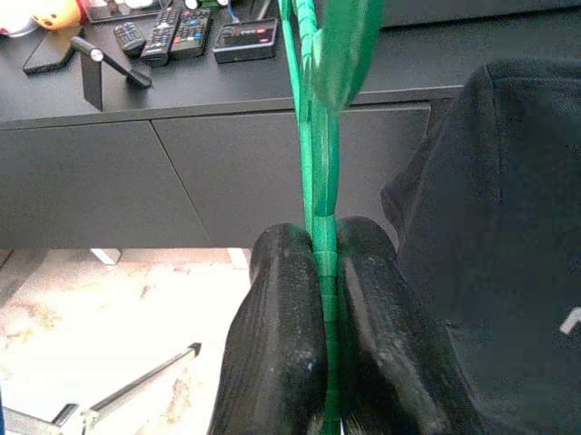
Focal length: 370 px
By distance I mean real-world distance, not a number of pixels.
est. distance point [74, 370] to point [148, 130]: 68.6 cm
distance from camera to point [48, 285]: 104.6 cm
farther-by point [57, 256] vs point [136, 139]: 56.1 cm
depth offset point [74, 370] relative to point [216, 171]: 30.4 cm
depth to point [148, 130]: 53.2 cm
sensor-to-point [158, 326] distance: 92.3 cm
point [216, 171] / point [136, 139] distance: 12.6 cm
